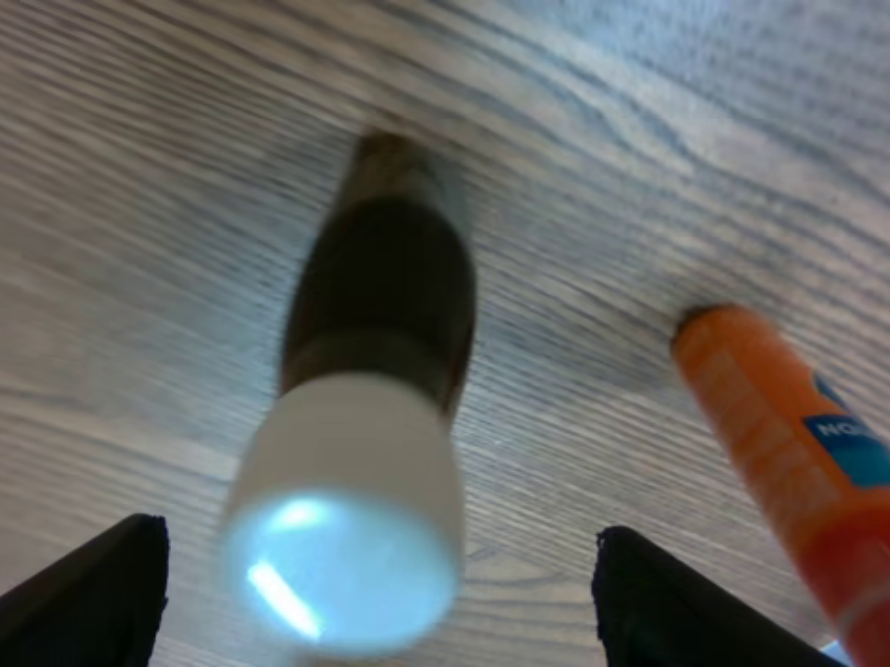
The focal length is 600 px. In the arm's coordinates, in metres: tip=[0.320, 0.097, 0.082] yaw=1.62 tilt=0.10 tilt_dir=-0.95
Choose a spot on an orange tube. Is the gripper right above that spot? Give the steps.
Orange tube: at (872, 538)
Where the gripper would land: (404, 299)
Gap right in the image ≈ 0.085 m
Gap up in the image ≈ -0.004 m
Image right, in the arm's axes = (cos(yaw), sin(yaw)) = (cos(1.62), sin(1.62)) = (-0.049, 0.999)
Image up, in the arm's axes = (-sin(yaw), cos(yaw)) = (-0.999, -0.049)
Move = gap right * image right + gap up * image up = 0.085 * (-0.049, 0.999) + (-0.004) * (-0.999, -0.049) = (0.000, 0.085) m
Goal = tip + move = (0.320, 0.097) + (0.000, 0.085) = (0.320, 0.182) m
Length of the move = sqrt(0.000^2 + 0.085^2) = 0.085 m
Lined up (within 0.02 m)? 0.085 >= 0.02, so no
